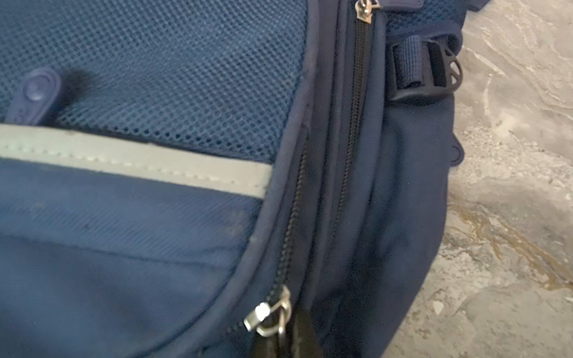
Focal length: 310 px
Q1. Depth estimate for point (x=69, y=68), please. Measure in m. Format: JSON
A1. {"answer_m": 0.08}

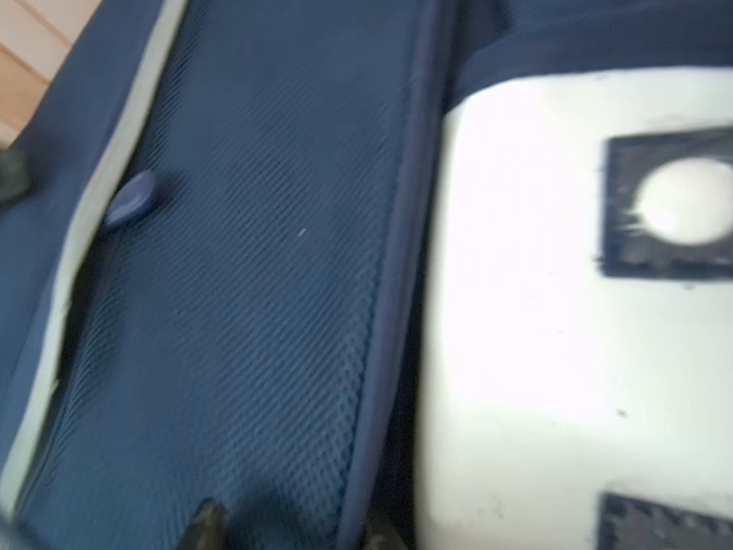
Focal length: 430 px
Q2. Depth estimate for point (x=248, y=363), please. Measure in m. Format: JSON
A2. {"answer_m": 0.10}

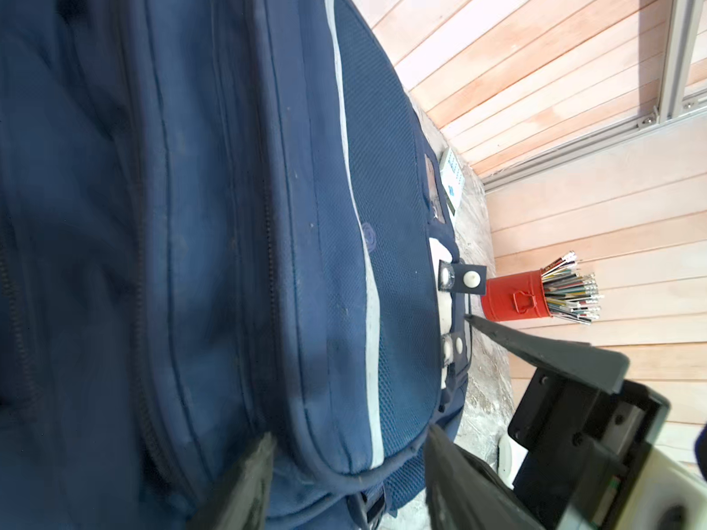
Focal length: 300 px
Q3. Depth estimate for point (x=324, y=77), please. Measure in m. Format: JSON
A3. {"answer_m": 0.12}

